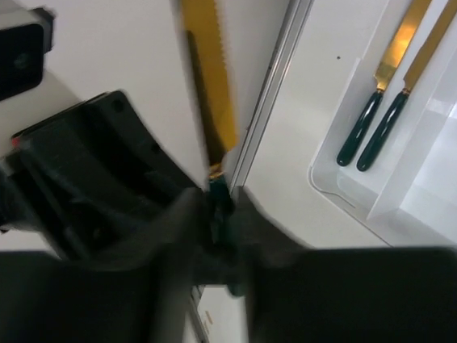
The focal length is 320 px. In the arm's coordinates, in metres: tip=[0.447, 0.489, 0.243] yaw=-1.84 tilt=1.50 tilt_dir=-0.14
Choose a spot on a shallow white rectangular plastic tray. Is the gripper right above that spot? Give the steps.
Shallow white rectangular plastic tray: pixel (421, 194)
Going straight down, the gripper lands at: (454, 246)
Offset right in the image ~ -0.008 m
Offset up in the image ~ 0.045 m
Image right, in the arm's axes = (cos(yaw), sin(yaw)) = (cos(-1.84), sin(-1.84)) = (-0.266, -0.964)
Image up, in the arm's axes = (-sin(yaw), cos(yaw)) = (0.964, -0.266)
Move = offset right * image right + offset up * image up = -0.008 * (-0.266, -0.964) + 0.045 * (0.964, -0.266) = (0.046, -0.004) m
Goal = tip + move = (0.447, 0.489) + (0.046, -0.004) = (0.493, 0.485) m
Length of the move = sqrt(0.046**2 + (-0.004)**2) = 0.046 m
Lined up (within 0.02 m)? 0.046 >= 0.02, so no
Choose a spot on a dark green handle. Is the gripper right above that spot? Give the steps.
Dark green handle: pixel (378, 139)
Going straight down, the gripper lands at: (454, 246)
Offset right in the image ~ -0.025 m
Offset up in the image ~ 0.106 m
Image right, in the arm's axes = (cos(yaw), sin(yaw)) = (cos(-1.84), sin(-1.84)) = (-0.266, -0.964)
Image up, in the arm's axes = (-sin(yaw), cos(yaw)) = (0.964, -0.266)
Move = offset right * image right + offset up * image up = -0.025 * (-0.266, -0.964) + 0.106 * (0.964, -0.266) = (0.109, -0.004) m
Goal = tip + move = (0.447, 0.489) + (0.109, -0.004) = (0.556, 0.485) m
Length of the move = sqrt(0.109**2 + (-0.004)**2) = 0.109 m
Lined up (within 0.02 m)? 0.109 >= 0.02, so no
